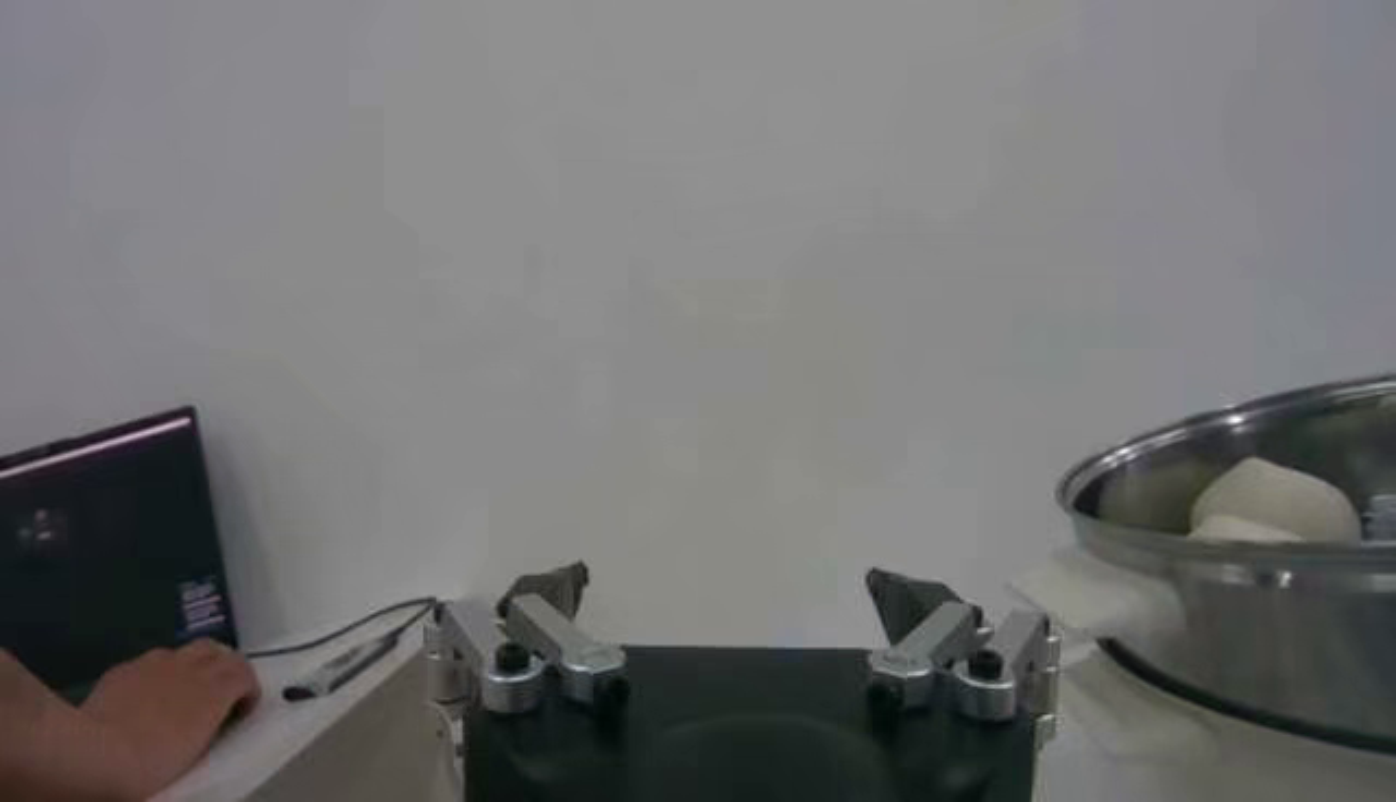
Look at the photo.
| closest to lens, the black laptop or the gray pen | The gray pen |
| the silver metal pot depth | 26.3cm |
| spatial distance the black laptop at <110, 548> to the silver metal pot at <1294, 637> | 95.3cm |
